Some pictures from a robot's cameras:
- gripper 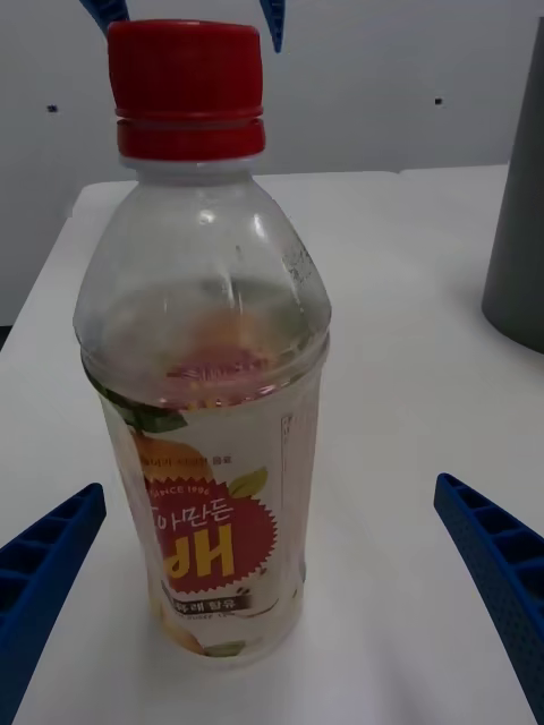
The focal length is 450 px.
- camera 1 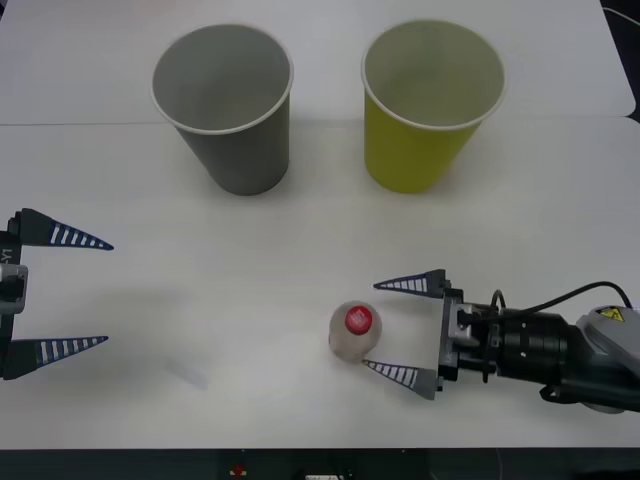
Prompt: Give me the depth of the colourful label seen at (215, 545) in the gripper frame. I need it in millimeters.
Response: The colourful label seen at (215, 545) in the gripper frame sits 132mm from the camera.

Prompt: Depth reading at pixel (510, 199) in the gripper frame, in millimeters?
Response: By my estimate, pixel (510, 199) in the gripper frame is 349mm from the camera.

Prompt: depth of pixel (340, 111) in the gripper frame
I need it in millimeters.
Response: Pixel (340, 111) in the gripper frame has a depth from the camera of 1204mm.

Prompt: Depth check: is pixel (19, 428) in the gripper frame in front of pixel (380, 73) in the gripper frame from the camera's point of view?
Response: yes

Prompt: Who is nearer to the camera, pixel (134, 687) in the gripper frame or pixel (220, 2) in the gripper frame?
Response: When pixel (134, 687) in the gripper frame and pixel (220, 2) in the gripper frame are compared by distance to the camera, the closer is pixel (134, 687) in the gripper frame.

